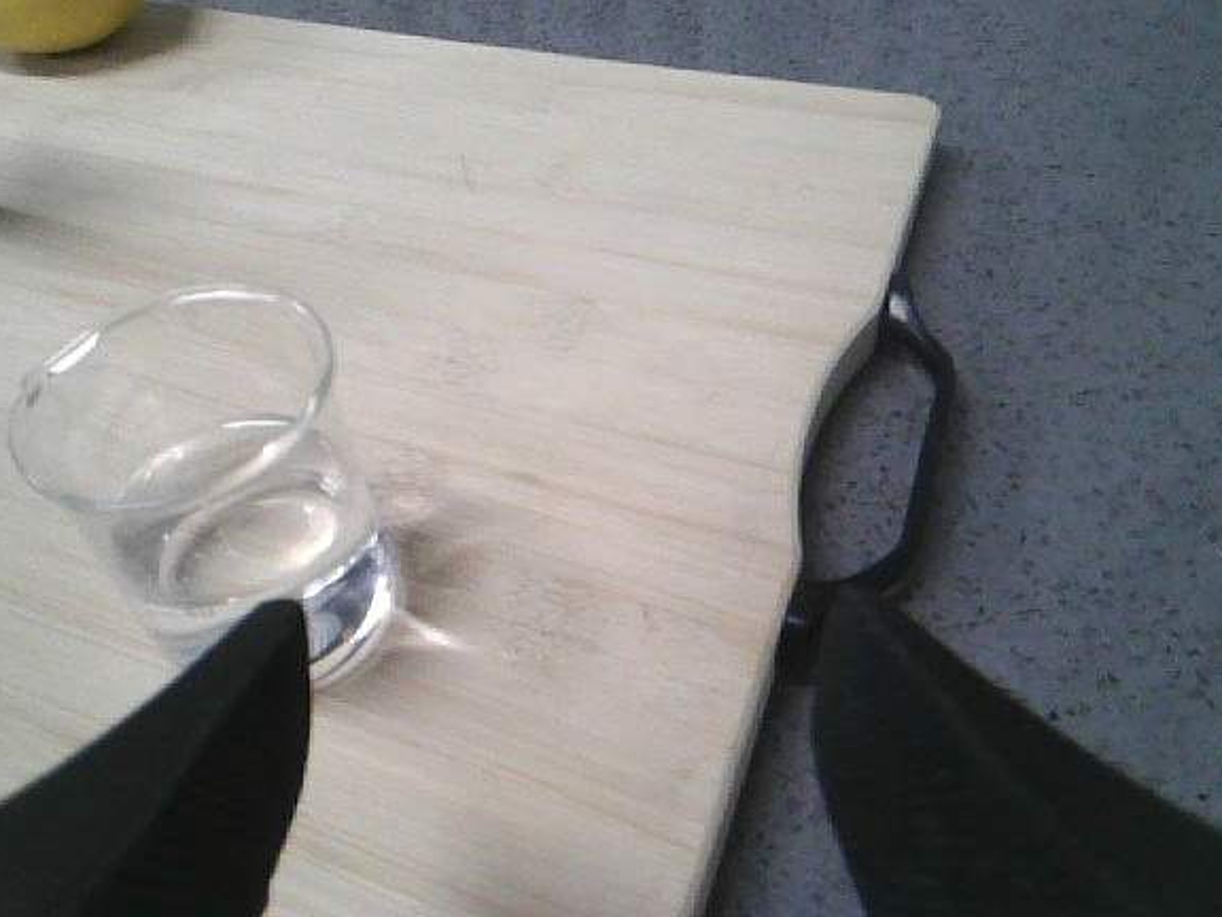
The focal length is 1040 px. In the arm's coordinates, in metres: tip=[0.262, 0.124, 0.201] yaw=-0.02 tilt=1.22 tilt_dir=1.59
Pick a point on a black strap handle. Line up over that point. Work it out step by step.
Black strap handle: pixel (900, 323)
Going straight down, the gripper lands at: (628, 899)
Offset right in the picture ~ 0.073 m
Offset up in the picture ~ 0.130 m
Picture right, in the arm's axes = (cos(yaw), sin(yaw)) = (cos(-0.02), sin(-0.02)) = (1.000, -0.020)
Picture up, in the arm's axes = (-sin(yaw), cos(yaw)) = (0.020, 1.000)
Move = offset right * picture right + offset up * picture up = 0.073 * (1.000, -0.020) + 0.130 * (0.020, 1.000) = (0.076, 0.129) m
Goal = tip + move = (0.262, 0.124) + (0.076, 0.129) = (0.338, 0.253) m
Length of the move = sqrt(0.076**2 + 0.129**2) = 0.150 m
Lined up before moving (within 0.02 m)? 0.150 >= 0.02, so no
